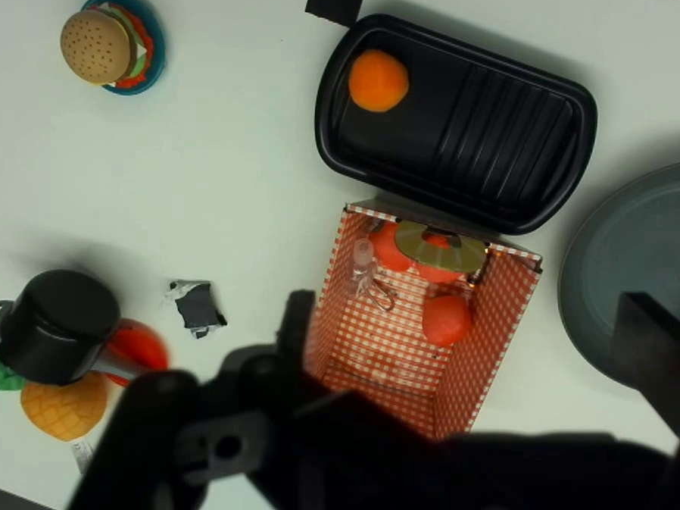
depth of the grey plate
A rough figure will do. Not visible? Then just say "missing". about 55 centimeters
Locate a dark tray with one point. Not visible? Then just say "missing". (497, 138)
